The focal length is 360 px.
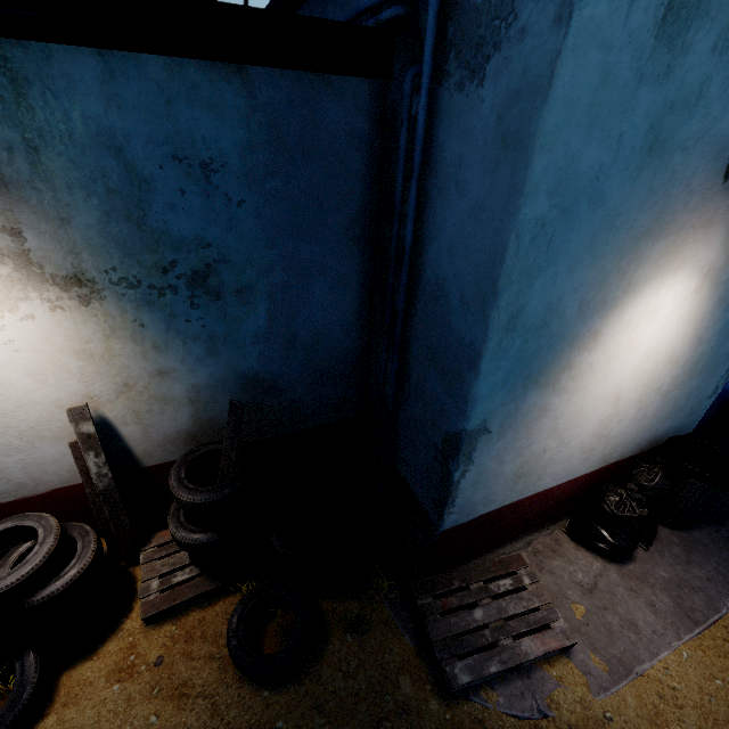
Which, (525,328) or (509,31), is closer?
(509,31)

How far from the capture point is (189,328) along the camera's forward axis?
3.03m

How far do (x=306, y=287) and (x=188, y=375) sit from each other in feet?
4.29

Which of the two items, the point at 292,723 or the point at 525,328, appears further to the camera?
the point at 292,723

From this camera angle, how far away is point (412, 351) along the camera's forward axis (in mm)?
3016

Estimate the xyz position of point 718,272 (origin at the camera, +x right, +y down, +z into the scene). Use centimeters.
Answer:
(269, -70, 278)

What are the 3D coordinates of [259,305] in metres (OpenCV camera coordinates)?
(-0.91, -0.51, 3.16)

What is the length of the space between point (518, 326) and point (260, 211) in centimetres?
205

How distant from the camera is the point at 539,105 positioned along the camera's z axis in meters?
1.58

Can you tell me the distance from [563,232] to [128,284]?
2899mm

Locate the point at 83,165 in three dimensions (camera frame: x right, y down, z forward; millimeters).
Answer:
(-1741, -1232, 2260)

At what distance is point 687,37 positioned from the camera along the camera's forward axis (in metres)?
1.64

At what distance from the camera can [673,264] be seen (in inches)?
98.3

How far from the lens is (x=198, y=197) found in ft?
8.46

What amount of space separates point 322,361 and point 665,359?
3097mm

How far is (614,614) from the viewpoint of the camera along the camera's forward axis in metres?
3.39

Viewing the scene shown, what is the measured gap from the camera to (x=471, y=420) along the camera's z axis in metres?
2.50

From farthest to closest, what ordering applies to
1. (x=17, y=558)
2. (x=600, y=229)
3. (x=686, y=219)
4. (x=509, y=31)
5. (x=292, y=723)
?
(x=17, y=558)
(x=292, y=723)
(x=686, y=219)
(x=600, y=229)
(x=509, y=31)

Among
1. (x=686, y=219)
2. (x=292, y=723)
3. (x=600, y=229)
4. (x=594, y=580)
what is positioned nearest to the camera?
(x=600, y=229)

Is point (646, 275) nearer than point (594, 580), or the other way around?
point (646, 275)

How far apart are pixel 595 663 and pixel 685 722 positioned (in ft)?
2.04

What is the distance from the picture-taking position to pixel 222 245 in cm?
280

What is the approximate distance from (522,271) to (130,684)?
13.3 feet
